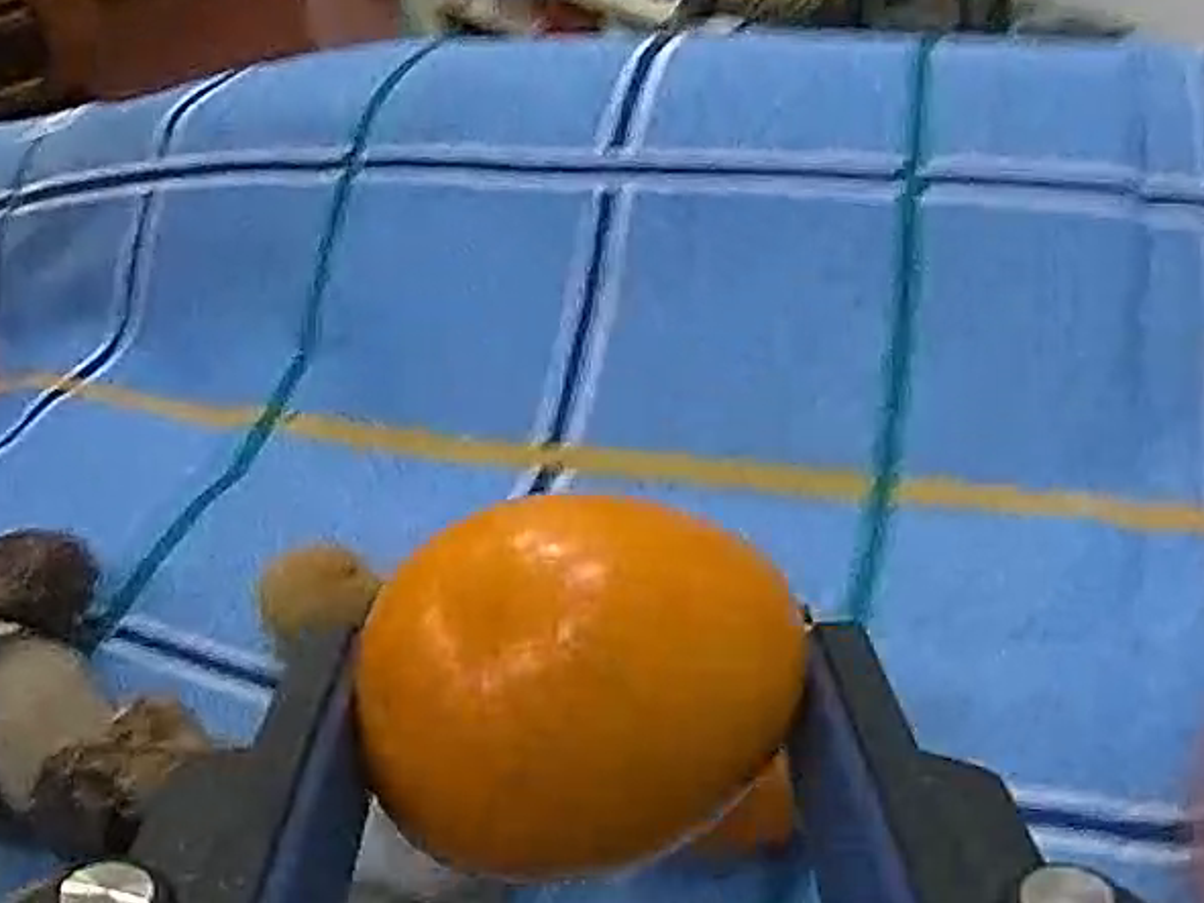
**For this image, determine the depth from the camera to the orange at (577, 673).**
98 mm

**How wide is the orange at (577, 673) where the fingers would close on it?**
39 mm

